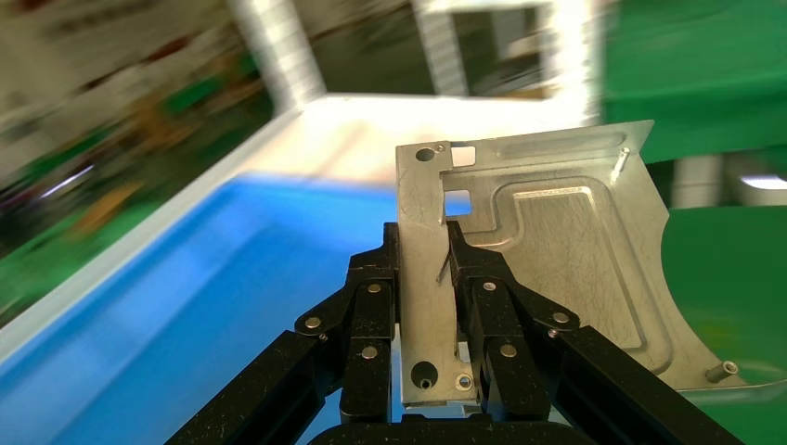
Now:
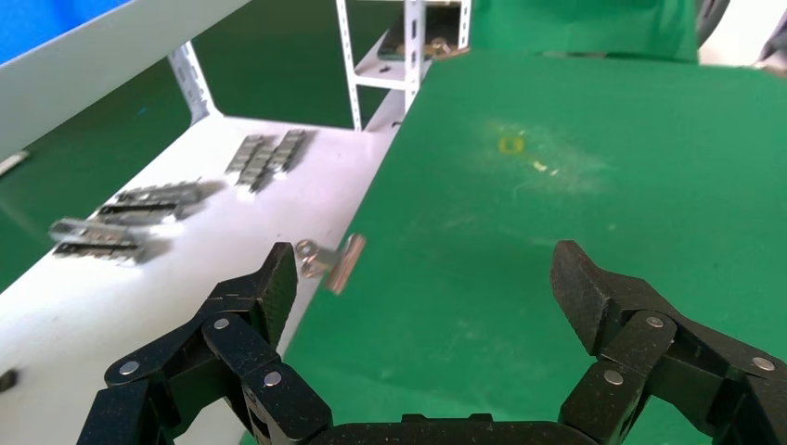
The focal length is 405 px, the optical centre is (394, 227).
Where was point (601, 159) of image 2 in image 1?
out of view
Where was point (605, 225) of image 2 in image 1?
out of view
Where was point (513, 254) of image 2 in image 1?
out of view
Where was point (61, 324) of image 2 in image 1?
out of view
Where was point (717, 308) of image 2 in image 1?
out of view
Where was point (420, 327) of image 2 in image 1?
out of view
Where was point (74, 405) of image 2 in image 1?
out of view
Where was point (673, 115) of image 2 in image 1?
out of view
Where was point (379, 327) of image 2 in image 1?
out of view
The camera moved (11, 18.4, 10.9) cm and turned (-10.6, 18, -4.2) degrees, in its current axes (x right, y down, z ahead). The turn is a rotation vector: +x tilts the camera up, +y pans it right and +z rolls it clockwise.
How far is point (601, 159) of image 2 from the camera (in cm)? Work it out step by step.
Same point in image 1: out of view, so can't triangulate
Depth by eye ≈ 50.3 cm
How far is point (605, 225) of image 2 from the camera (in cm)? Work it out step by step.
Same point in image 1: out of view, so can't triangulate
Depth by eye ≈ 43.1 cm
